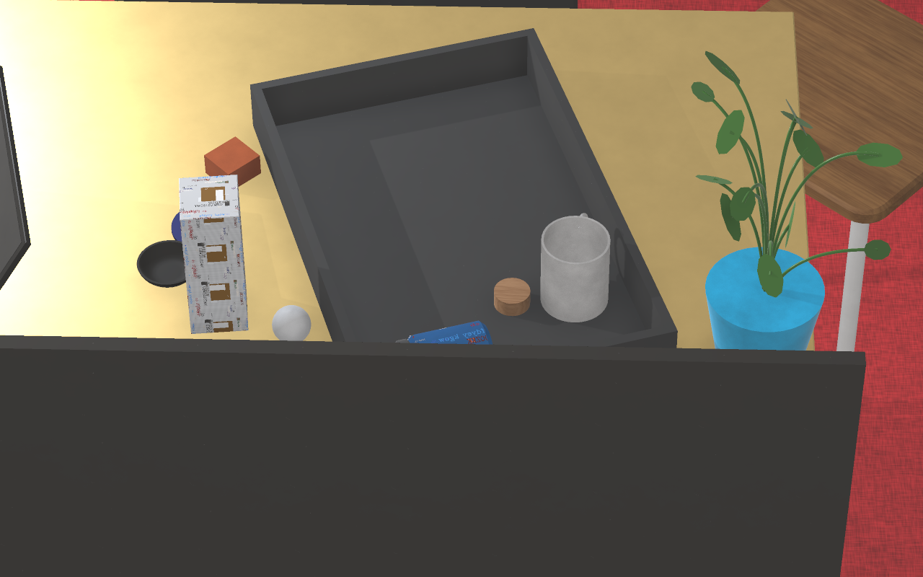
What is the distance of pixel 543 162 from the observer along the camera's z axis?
4248 mm

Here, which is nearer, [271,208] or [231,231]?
[231,231]

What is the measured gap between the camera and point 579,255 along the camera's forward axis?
4.071 metres

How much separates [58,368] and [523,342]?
73.3 cm

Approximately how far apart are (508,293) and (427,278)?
4.67 inches

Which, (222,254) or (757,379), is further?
(222,254)

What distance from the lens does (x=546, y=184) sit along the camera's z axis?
4218 millimetres

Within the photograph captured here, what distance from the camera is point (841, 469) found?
3.582m

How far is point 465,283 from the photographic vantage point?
4.088 metres

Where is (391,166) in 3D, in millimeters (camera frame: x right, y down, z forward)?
(-94, -164, 4245)

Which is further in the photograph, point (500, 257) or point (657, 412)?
point (500, 257)

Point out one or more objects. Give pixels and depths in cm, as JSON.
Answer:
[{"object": "ball", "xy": [291, 323], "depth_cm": 398.4}, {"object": "box", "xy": [213, 254], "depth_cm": 393.4}]

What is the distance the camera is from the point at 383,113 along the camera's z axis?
431.9cm

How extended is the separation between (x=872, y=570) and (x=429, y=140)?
1113mm

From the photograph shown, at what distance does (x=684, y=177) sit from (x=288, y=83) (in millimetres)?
547

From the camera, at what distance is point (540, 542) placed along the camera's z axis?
3690mm

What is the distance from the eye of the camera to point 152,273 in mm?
4103

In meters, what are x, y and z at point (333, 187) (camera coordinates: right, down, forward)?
(-0.171, -0.134, 4.216)
